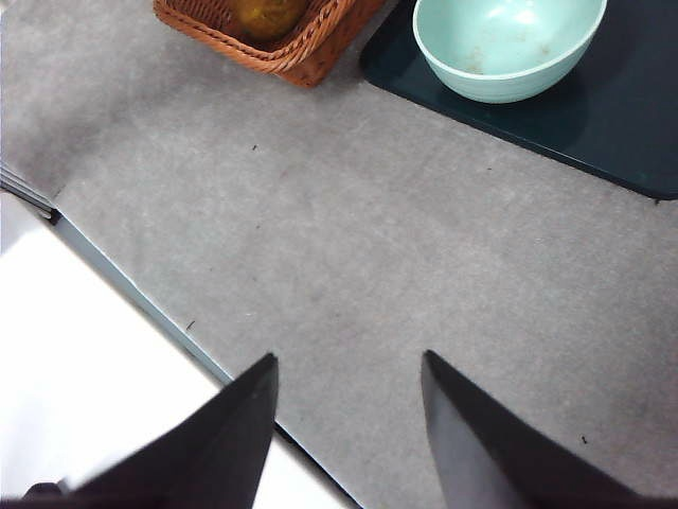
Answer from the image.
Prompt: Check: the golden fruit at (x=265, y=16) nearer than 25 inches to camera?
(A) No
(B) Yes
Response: B

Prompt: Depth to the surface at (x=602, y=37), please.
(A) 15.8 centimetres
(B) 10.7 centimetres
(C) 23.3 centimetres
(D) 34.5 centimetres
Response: D

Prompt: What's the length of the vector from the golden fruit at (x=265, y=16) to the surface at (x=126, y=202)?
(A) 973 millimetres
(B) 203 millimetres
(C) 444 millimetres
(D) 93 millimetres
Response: B

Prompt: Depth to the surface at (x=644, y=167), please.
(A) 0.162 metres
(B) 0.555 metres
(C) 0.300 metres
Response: C

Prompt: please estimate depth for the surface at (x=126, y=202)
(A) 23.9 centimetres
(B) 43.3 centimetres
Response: B

